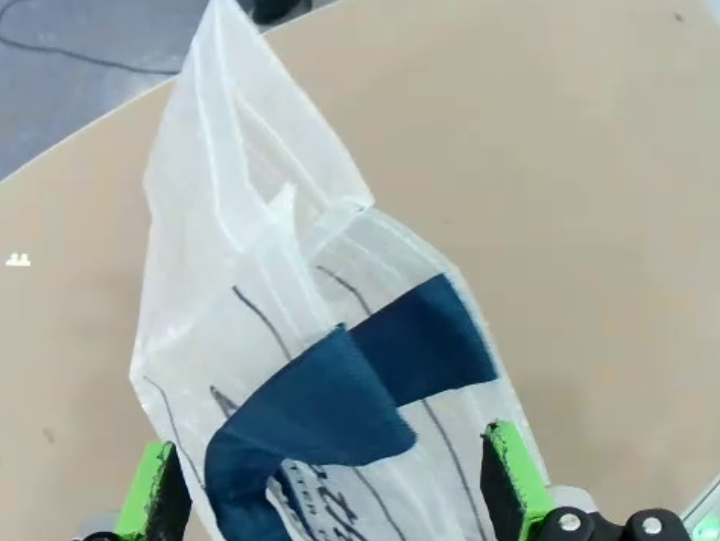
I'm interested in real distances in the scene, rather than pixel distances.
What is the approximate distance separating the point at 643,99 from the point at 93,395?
1.820 ft

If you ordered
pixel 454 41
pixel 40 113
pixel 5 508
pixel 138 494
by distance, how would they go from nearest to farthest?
pixel 138 494
pixel 5 508
pixel 454 41
pixel 40 113

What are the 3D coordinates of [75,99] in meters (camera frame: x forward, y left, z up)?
(1.200, 0.704, 0.431)

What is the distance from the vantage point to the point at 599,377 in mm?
446

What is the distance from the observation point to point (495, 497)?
12.0 centimetres

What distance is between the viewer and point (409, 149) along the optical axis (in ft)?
1.392

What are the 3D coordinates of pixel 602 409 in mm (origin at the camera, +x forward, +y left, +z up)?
(445, -215, -121)

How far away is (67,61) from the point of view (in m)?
1.199

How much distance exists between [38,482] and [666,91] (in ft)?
2.209

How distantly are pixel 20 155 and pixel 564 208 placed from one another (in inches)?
49.67

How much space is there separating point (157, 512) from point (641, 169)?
1.651ft

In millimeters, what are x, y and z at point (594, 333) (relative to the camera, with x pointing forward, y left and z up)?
(448, -204, -53)

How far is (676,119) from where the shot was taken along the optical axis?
1.604 ft

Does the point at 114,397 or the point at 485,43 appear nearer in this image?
the point at 114,397

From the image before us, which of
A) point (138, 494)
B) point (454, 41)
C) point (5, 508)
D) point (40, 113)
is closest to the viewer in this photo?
point (138, 494)

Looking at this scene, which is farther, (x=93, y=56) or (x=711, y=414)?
(x=93, y=56)

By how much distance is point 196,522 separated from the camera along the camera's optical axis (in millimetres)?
371

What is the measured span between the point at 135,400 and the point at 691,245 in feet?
1.708

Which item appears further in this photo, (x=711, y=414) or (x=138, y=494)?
(x=711, y=414)

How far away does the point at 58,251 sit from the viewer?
0.367 meters

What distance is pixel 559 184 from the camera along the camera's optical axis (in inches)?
17.73

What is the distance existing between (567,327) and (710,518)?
506 mm

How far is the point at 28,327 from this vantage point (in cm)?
35.8
